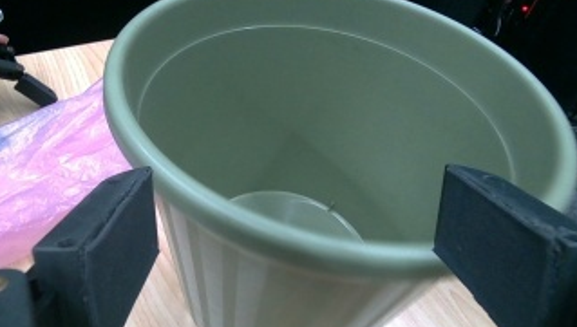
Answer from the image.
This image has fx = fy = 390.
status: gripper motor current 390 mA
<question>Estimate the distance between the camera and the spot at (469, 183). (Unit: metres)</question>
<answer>0.089 m</answer>
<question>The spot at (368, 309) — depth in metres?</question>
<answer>0.162 m</answer>
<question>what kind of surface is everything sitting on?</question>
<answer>a light wood-look tabletop</answer>
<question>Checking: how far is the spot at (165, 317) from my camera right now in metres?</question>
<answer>0.286 m</answer>
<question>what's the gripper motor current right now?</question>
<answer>the gripper motor current is 390 mA.</answer>
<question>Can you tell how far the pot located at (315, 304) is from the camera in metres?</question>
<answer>0.157 m</answer>
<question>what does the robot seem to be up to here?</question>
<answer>it seems to be holding its open gripper over a green bin, maybe to pick it up or drop something in.</answer>
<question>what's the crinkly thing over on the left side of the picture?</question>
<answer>it looks like a pink plastic bag or sheet.</answer>
